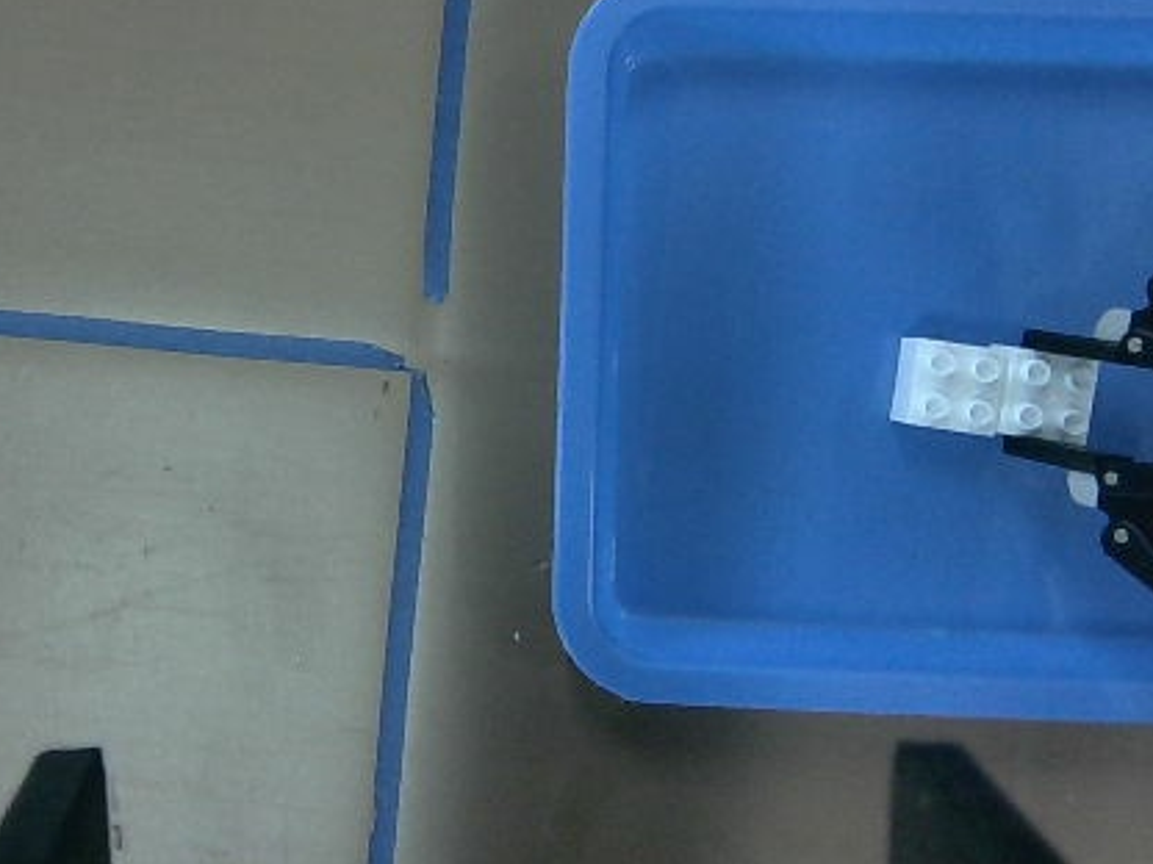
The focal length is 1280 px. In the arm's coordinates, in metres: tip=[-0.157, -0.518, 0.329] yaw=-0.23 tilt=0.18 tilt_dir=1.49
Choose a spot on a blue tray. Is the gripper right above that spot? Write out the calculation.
Blue tray: pixel (827, 167)
Going straight down, the gripper lands at: (472, 506)
Gap right in the picture ≈ 0.139 m
Gap up in the picture ≈ 0.128 m
Picture right, in the arm's axes = (cos(yaw), sin(yaw)) = (cos(-0.23), sin(-0.23)) = (0.974, -0.228)
Picture up, in the arm's axes = (-sin(yaw), cos(yaw)) = (0.228, 0.974)
Move = gap right * picture right + gap up * picture up = 0.139 * (0.974, -0.228) + 0.128 * (0.228, 0.974) = (0.165, 0.093) m
Target = tip + move = (-0.157, -0.518) + (0.165, 0.093) = (0.008, -0.425) m
Length of the move = sqrt(0.165^2 + 0.093^2) = 0.189 m
Lined up (within 0.02 m)? 0.189 >= 0.02, so no
